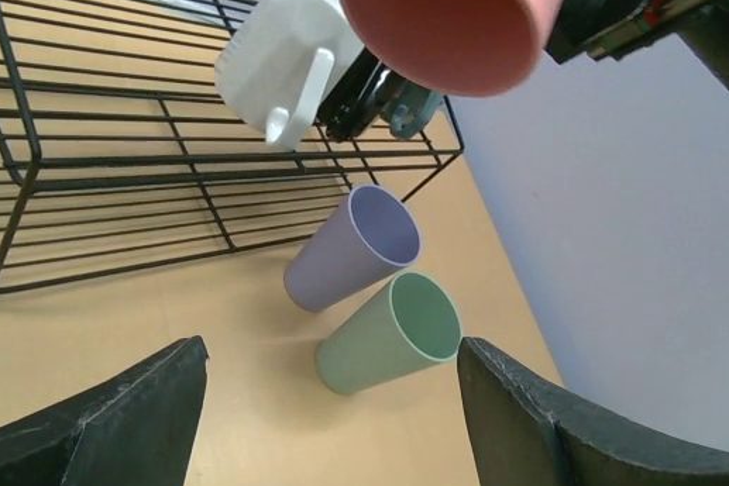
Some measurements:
the green cup at x=375, y=350 left or right of hand = Right
the rack at x=85, y=147 side relative to gripper (left/right) = Left
the green cup at x=375, y=350 ahead of fingertips along the tool axis = 174mm
fingertip distance (the pink cup at x=457, y=16) = 146mm
